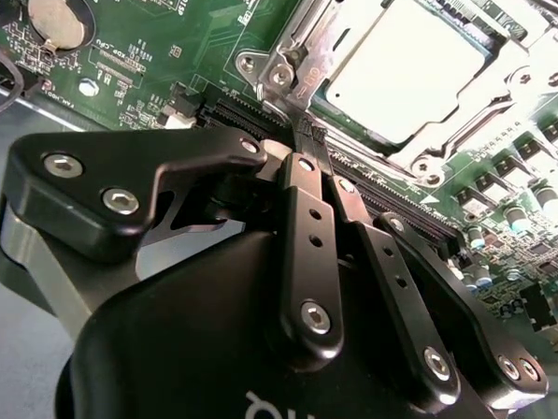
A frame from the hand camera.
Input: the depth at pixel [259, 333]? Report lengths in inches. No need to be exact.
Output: It's 3in away.
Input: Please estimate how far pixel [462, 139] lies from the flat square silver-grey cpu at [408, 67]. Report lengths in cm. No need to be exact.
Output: Close to 4cm.
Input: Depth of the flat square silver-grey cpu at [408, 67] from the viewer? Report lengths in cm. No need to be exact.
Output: Estimated at 13cm.
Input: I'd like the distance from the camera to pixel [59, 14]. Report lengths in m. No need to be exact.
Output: I'd say 0.13m.
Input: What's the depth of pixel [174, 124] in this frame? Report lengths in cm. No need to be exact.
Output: Roughly 14cm.
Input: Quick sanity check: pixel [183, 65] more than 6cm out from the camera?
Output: Yes
